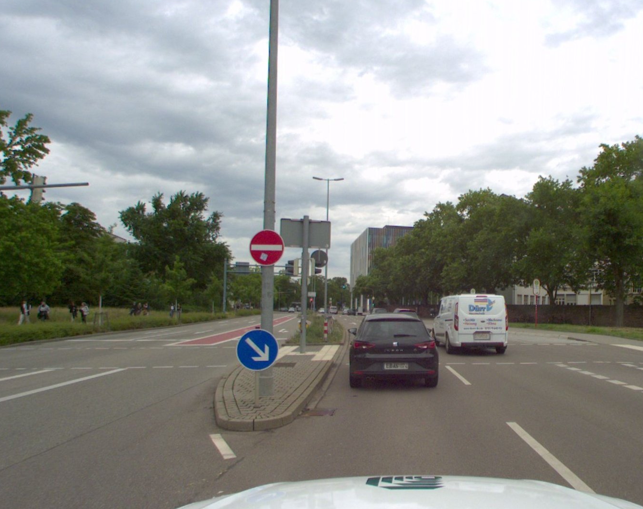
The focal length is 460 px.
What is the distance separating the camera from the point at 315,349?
17.8 m

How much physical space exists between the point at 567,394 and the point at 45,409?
8854 mm

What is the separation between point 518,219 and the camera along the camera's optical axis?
50.8 metres

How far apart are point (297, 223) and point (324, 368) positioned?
6.41 meters

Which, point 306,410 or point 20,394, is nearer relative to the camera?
point 306,410

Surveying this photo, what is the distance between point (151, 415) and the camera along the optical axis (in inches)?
287

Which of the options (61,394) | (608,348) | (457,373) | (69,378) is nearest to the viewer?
(61,394)

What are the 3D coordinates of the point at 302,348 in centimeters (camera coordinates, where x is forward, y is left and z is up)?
(1570, 51, -312)

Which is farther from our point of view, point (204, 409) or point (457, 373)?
point (457, 373)

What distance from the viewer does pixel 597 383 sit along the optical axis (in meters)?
8.64

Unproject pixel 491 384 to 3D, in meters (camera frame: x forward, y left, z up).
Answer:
(8.94, -3.54, -2.62)

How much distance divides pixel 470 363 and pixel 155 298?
57.8m

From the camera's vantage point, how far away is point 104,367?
14.2 meters

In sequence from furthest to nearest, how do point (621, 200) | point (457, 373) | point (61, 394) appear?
1. point (621, 200)
2. point (457, 373)
3. point (61, 394)

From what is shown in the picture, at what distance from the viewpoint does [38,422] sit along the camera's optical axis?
7235 mm

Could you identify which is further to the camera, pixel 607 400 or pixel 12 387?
pixel 12 387

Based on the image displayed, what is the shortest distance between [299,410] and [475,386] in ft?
12.2

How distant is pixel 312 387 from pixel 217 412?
2.18 m

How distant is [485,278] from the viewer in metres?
57.9

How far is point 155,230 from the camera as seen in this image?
74704mm

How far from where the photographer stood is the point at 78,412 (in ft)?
25.8

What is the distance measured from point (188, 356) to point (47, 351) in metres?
7.15

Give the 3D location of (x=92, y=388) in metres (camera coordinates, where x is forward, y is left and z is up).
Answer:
(10.41, 4.64, -2.79)
